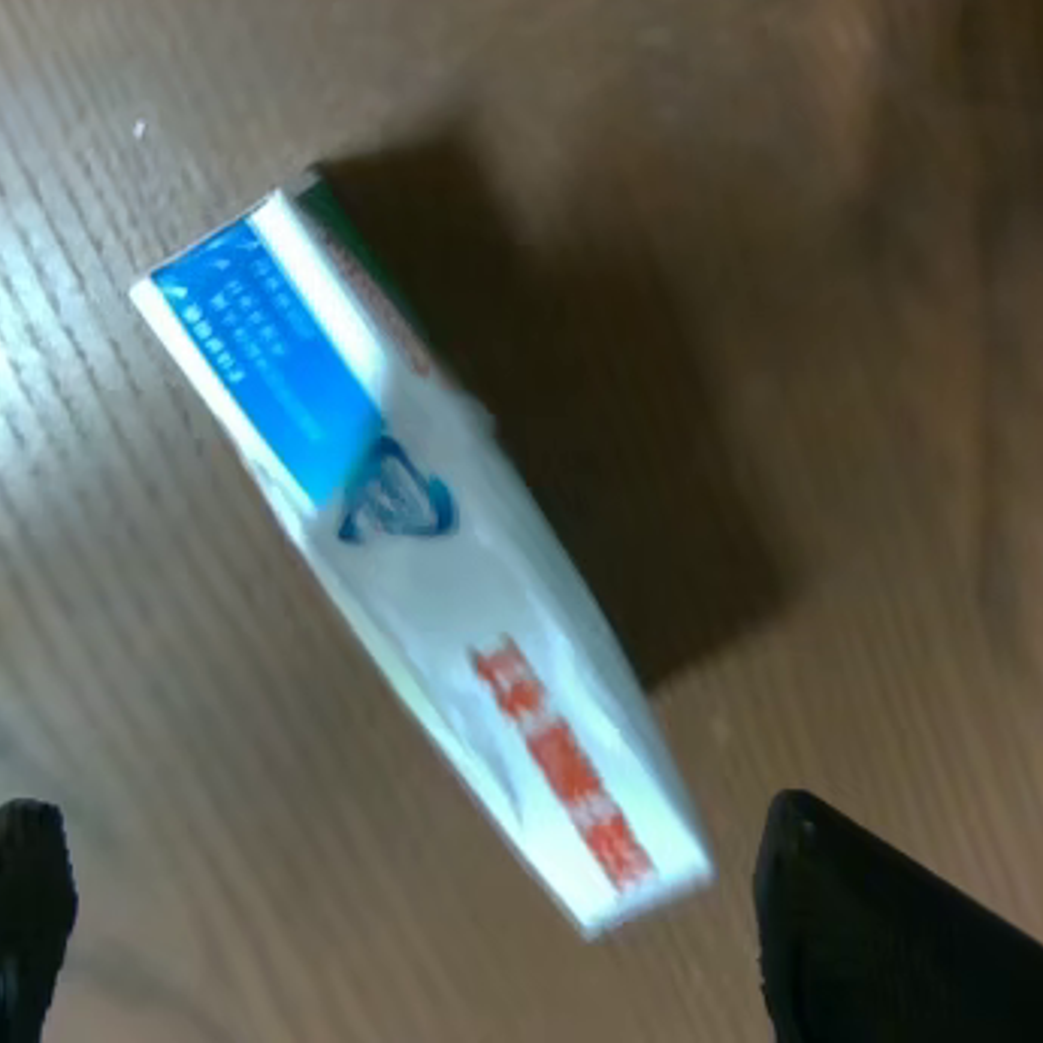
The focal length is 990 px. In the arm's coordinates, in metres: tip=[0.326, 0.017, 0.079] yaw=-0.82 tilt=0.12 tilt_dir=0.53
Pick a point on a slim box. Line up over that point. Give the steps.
Slim box: pixel (397, 497)
Spot straight below the gripper: (372, 638)
Error right in the picture ≈ 0.004 m
Error up in the picture ≈ 0.021 m
Picture right, in the arm's axes = (cos(yaw), sin(yaw)) = (cos(-0.82), sin(-0.82)) = (0.682, -0.731)
Picture up, in the arm's axes = (-sin(yaw), cos(yaw)) = (0.731, 0.682)
Move = error right × picture right + error up × picture up = 0.004 × (0.682, -0.731) + 0.021 × (0.731, 0.682) = (0.018, 0.011) m
New position = tip + move = (0.326, 0.017) + (0.018, 0.011) = (0.344, 0.028) m
Distance to move = √(0.018² + 0.011²) = 0.021 m
Lined up already (within 0.02 m)? 0.021 ≥ 0.02, so no
